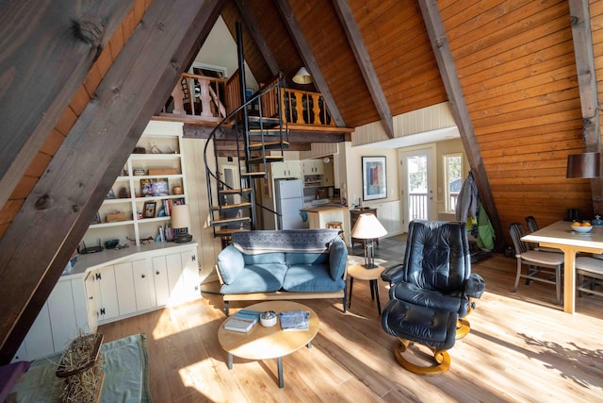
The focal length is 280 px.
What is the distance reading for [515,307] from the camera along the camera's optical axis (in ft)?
10.5

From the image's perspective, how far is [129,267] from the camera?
3484 mm

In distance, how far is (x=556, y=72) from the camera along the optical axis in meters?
2.93

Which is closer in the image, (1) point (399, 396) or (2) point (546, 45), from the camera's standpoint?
(1) point (399, 396)

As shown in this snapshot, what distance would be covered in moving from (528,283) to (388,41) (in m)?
3.78

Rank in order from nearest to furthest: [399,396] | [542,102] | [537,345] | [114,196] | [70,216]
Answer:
[70,216] < [399,396] < [537,345] < [542,102] < [114,196]

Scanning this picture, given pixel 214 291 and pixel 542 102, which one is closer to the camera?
pixel 542 102

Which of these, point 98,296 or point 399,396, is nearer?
point 399,396

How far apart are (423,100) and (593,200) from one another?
2.50 m

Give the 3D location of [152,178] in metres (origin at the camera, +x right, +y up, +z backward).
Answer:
(-2.16, 0.33, -4.10)

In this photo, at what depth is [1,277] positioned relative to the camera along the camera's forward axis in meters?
1.19

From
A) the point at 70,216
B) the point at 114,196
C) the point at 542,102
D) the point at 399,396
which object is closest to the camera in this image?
the point at 70,216

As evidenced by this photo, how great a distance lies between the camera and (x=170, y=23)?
1495mm

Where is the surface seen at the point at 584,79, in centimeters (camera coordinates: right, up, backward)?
(271, 117, -272)

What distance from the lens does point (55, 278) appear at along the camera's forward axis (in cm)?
230

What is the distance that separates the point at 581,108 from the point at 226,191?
4136 mm

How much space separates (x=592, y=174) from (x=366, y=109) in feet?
10.8

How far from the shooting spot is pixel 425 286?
2895mm

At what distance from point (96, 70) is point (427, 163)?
258 inches

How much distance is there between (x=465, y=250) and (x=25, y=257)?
10.6ft

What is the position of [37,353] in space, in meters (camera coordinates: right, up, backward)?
(-2.46, -1.41, -2.64)

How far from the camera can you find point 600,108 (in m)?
2.87

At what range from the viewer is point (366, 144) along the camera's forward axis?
582 cm
